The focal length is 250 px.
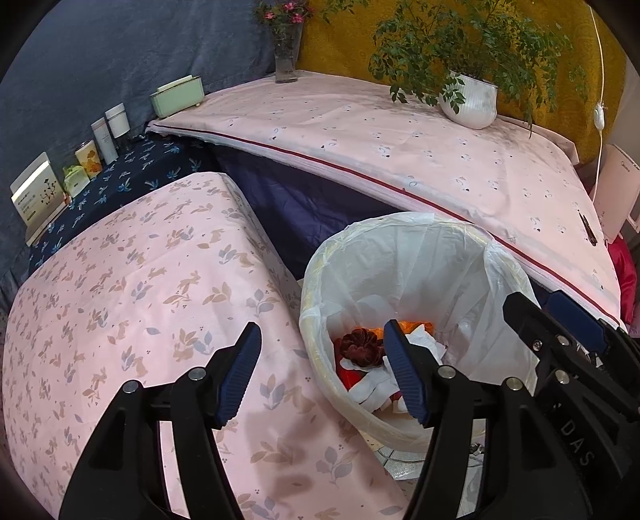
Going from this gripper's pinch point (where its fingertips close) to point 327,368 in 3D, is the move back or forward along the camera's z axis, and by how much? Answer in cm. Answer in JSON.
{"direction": "forward", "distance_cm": 3.9}

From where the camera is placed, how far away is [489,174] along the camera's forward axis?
0.321 meters

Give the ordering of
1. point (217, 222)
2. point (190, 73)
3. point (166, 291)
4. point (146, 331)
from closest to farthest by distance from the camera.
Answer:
point (146, 331) < point (166, 291) < point (217, 222) < point (190, 73)

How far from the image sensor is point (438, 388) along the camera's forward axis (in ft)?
0.226

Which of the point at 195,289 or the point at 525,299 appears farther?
the point at 195,289

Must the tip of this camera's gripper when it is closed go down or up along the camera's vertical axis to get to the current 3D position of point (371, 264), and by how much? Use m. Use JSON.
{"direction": "up", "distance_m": 0.029}

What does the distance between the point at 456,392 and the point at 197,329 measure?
0.718 ft

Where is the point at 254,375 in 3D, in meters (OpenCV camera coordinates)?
(-0.054, 0.094, 0.180)

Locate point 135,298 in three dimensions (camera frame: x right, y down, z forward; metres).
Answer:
(-0.220, 0.046, 0.229)

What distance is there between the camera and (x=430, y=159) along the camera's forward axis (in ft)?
1.106

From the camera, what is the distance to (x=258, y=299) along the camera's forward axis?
225 mm

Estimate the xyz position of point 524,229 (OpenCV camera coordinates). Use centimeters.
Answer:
(25.9, -3.9, 23.3)

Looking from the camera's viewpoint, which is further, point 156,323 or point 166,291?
point 166,291

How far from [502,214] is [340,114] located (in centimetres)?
39.6

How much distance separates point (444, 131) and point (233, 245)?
1.579ft

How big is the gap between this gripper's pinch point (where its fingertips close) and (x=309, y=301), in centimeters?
7.8

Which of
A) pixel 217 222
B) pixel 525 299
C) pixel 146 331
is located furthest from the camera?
pixel 217 222

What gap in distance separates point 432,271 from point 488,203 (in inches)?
4.95

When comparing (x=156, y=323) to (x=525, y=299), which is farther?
(x=156, y=323)

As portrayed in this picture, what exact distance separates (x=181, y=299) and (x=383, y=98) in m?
0.703

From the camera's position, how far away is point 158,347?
0.634ft

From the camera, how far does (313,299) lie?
0.210 m

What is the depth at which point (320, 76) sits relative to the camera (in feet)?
2.869

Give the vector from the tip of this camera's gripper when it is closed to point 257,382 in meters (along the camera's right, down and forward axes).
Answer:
(-0.051, 0.064, 0.046)

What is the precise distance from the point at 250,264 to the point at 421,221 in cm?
20.1

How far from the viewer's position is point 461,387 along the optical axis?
0.064 m

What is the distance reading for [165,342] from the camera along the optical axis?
19.8 centimetres
